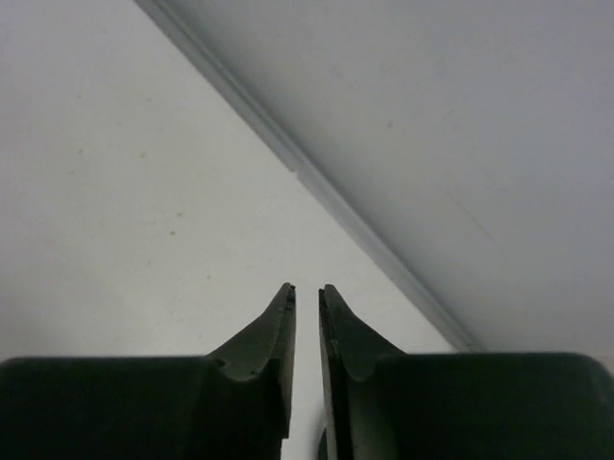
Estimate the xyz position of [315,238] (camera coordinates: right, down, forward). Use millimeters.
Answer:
(13, 13, 586)

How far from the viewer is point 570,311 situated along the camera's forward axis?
579 millimetres

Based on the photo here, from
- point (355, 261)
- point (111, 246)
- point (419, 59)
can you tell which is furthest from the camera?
point (355, 261)

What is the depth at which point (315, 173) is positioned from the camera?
2.091 feet

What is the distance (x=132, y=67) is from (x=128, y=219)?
217mm

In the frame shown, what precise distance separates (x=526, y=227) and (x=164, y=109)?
52.8 centimetres

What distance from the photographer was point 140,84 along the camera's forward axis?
0.509 metres

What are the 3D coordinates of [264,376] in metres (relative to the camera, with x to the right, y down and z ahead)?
(-0.007, 0.025, 0.065)

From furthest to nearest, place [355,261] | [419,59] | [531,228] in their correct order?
[355,261] → [531,228] → [419,59]

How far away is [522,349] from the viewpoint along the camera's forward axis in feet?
2.237

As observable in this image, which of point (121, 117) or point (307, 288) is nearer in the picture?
point (121, 117)

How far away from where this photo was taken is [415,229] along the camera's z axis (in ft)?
2.094

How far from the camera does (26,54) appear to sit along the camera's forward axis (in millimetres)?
446

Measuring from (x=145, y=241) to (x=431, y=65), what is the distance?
1.333ft

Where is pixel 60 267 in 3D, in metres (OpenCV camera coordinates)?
(-0.261, 0.039, 0.401)

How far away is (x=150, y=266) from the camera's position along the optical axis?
0.448 metres

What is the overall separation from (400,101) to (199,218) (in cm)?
31.0

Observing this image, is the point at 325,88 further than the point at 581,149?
Yes

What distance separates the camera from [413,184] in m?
0.584

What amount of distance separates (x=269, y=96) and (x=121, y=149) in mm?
254

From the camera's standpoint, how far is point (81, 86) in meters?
0.468

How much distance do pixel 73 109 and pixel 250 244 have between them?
0.269m

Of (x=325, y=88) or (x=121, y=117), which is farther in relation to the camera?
(x=325, y=88)
